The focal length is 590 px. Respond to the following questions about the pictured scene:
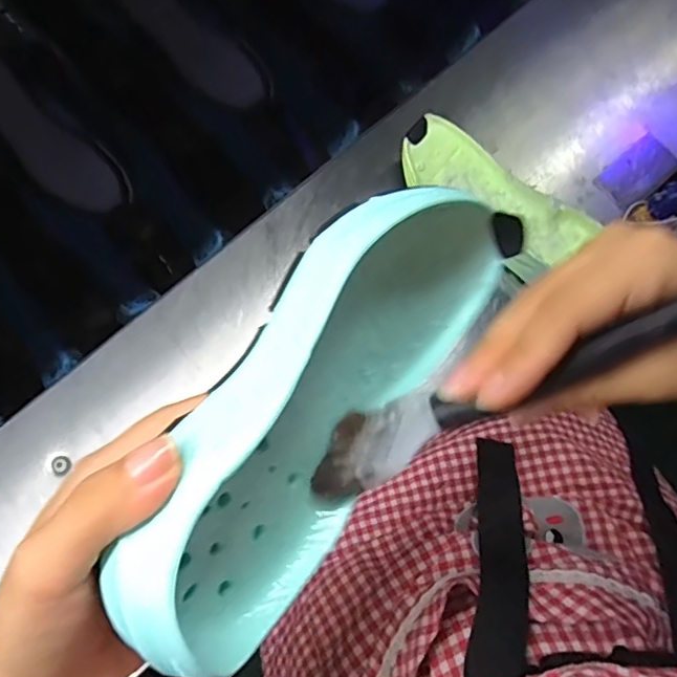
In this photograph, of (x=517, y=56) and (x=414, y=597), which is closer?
(x=414, y=597)

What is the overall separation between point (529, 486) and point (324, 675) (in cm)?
22.4

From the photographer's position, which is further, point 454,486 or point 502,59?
point 502,59

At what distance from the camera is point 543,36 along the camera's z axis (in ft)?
2.058

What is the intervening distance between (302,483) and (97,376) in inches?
14.01

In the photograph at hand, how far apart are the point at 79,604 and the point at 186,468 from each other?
0.166 feet

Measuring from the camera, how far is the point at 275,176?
64.4 cm

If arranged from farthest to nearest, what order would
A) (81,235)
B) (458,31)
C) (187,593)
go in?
(458,31) → (81,235) → (187,593)

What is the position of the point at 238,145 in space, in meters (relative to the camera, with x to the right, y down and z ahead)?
(-0.109, -0.210, 0.647)

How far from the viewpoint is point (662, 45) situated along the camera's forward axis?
2.094 ft

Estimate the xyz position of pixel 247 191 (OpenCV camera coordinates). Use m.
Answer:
(-0.098, -0.159, 0.641)

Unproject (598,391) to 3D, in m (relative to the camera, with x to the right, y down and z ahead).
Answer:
(0.095, 0.019, 0.213)

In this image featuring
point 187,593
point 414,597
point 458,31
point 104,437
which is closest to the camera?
point 187,593

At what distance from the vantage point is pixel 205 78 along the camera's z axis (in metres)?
0.640

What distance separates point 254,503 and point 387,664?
0.745ft

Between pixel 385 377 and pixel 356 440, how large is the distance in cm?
3.9

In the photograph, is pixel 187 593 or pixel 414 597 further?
pixel 414 597

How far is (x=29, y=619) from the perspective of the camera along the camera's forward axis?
16.6 cm

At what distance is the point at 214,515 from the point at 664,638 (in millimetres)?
320

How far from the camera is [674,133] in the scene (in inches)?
24.10

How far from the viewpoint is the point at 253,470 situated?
0.200m

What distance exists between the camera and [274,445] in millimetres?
205

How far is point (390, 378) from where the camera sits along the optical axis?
260 mm
